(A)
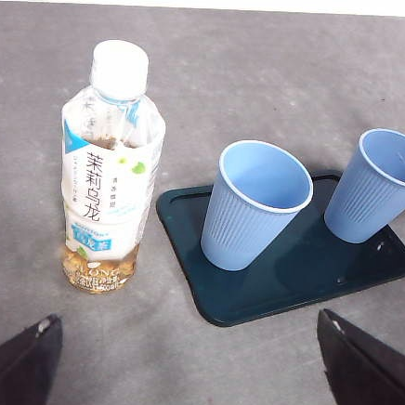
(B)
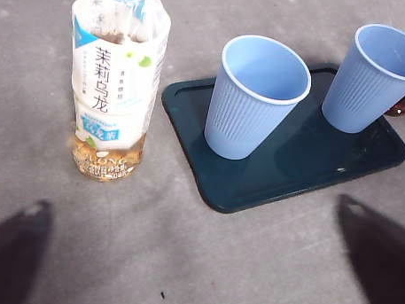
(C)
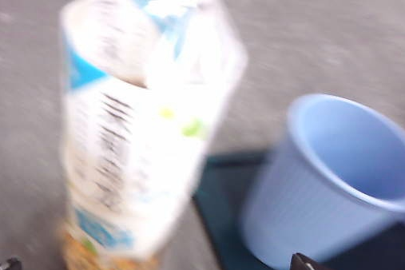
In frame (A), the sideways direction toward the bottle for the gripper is left.
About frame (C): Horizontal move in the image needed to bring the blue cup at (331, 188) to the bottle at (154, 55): left.
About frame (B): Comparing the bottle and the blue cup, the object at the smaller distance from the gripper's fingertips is the bottle.
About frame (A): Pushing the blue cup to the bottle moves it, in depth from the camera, closer
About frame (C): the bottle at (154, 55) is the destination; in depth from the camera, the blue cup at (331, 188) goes closer
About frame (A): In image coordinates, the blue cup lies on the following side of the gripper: right.
